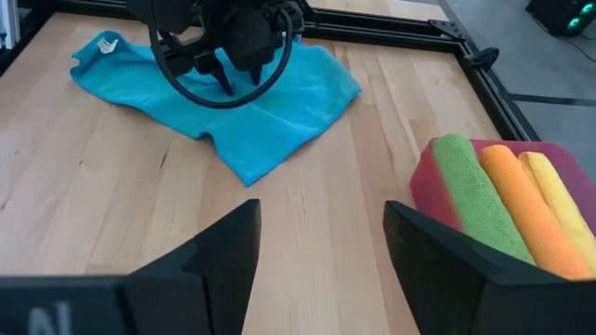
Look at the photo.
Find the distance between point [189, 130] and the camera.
15.0 inches.
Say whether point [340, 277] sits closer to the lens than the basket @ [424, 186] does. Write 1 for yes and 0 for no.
1
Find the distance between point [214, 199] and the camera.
13.2 inches.
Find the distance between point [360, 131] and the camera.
16.8 inches.
